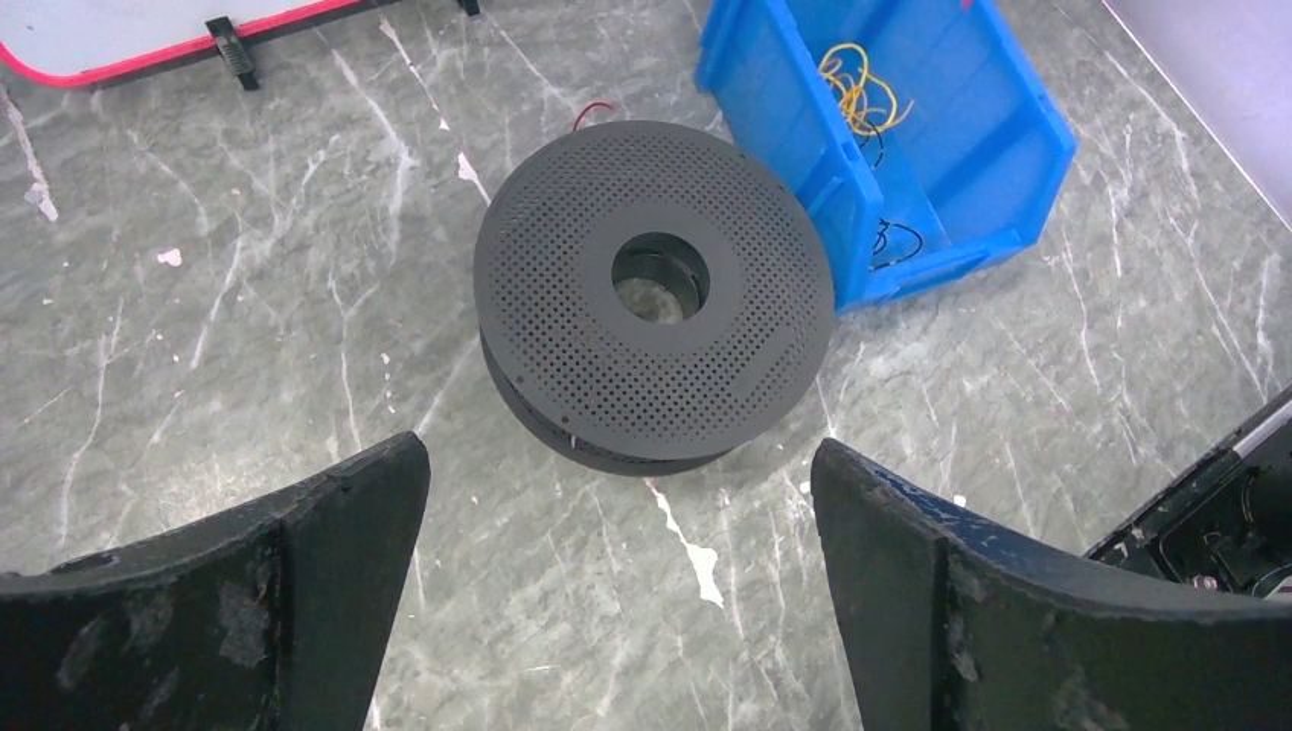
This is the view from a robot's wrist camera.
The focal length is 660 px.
**0.34m: is the perforated black plastic spool seen at x=661, y=395 wider than that?**
no

**Which is the far one, the whiteboard seen at x=73, y=41 or the blue bin seen at x=962, y=183? Answer in a sentence.**
The blue bin is the farther one.

**How far does the perforated black plastic spool seen at x=661, y=395 sit from the whiteboard seen at x=73, y=41? Answer in a sentence.**
My estimate is 0.385m.

